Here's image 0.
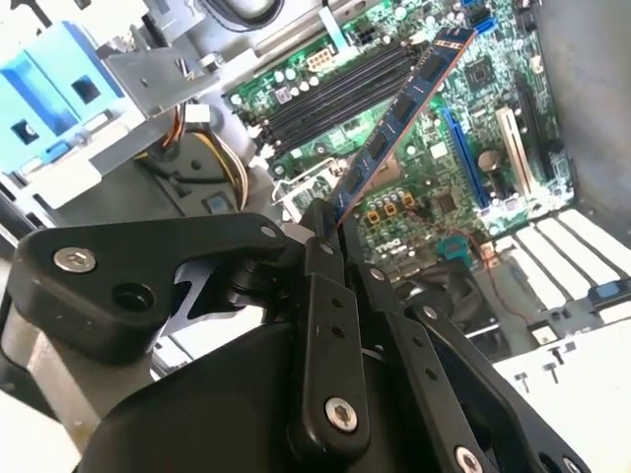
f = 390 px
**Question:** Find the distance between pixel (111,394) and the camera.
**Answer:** 6.2 centimeters

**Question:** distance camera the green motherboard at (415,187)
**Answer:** 36.8 centimeters

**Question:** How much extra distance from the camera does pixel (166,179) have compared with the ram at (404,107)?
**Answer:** 23.7 centimeters

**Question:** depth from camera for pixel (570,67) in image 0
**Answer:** 28.6 centimeters

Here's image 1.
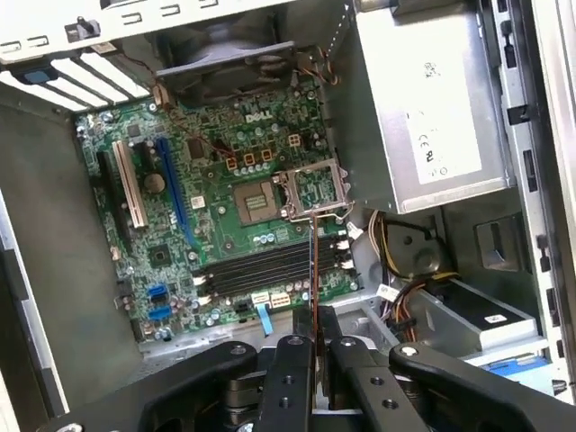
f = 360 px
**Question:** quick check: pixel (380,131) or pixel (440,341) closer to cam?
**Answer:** Pixel (380,131)

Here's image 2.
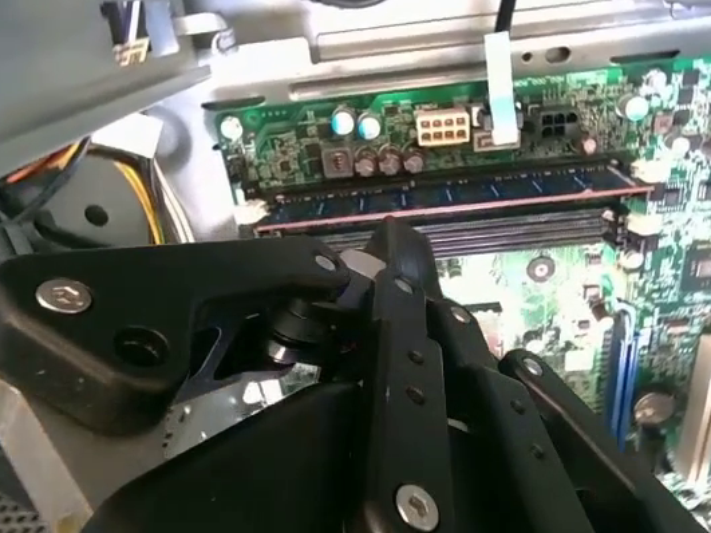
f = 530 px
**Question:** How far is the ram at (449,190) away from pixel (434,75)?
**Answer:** 4.7 centimeters

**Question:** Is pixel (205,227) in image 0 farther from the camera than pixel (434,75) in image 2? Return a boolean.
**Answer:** False

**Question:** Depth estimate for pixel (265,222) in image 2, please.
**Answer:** 18.9 centimeters

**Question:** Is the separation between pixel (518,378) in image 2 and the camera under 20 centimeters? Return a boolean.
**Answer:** True

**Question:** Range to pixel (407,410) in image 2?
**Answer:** 7.7 centimeters

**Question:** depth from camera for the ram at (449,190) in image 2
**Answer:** 18.7 centimeters

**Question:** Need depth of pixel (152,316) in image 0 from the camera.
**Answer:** 6.7 centimeters

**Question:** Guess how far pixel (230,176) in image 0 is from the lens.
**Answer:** 36.4 centimeters

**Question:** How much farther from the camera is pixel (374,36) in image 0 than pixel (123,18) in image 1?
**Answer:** 10.7 centimeters

